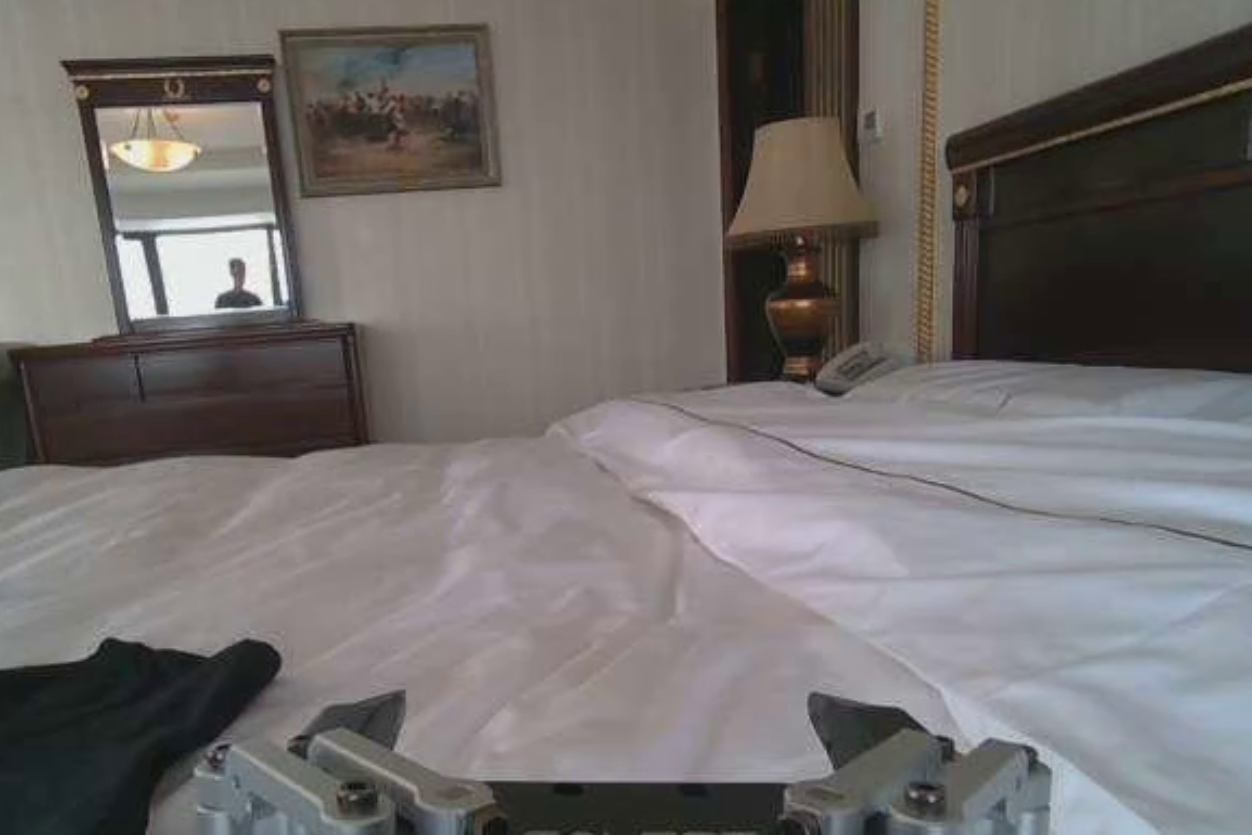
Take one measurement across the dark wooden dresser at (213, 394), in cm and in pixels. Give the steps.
Physical size ~ 114.9 cm
Edge pixels: (26, 409), (362, 383)
Size in pixels = sqrt((362 - 26)**2 + (409 - 383)**2) = 337 px
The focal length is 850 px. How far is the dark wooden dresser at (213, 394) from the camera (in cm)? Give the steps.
Distance = focal length * physical size / size in pixels = 850 * 114.9 / 337 = 289.8 cm
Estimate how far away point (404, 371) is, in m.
3.602
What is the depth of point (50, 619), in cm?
69.7
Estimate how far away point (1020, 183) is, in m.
1.796
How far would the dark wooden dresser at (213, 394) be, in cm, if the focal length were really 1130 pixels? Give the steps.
Distance = focal length * physical size / size in pixels = 1130 * 114.9 / 337 = 385.3 cm
